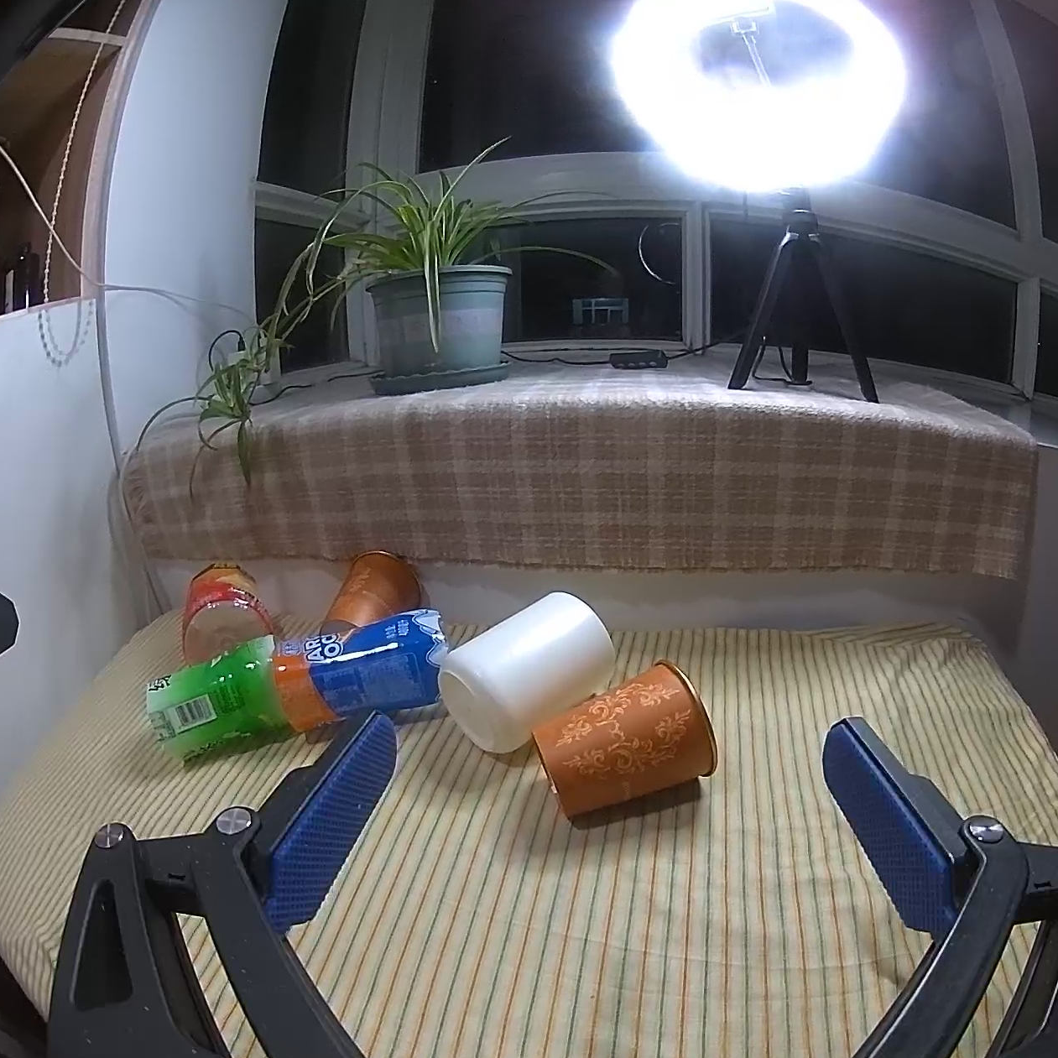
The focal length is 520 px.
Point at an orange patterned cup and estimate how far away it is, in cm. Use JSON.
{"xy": [626, 739], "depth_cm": 25.8}
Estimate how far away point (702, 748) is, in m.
0.263
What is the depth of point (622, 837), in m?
0.259
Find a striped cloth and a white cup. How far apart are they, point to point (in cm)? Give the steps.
Striped cloth: at (601, 919), depth ≈ 21.1 cm
White cup: at (529, 669), depth ≈ 30.3 cm
Gap in the image plane ≈ 12.1 cm
Depth gap = 30.3 − 21.1 = 9.2 cm
Straight-line distance = √(gap in the image plane² + depth gap²) = √(12.1² + 9.2²) = 15.2 cm
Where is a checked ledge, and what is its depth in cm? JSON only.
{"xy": [586, 476], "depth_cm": 38.6}
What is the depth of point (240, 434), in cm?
36.7
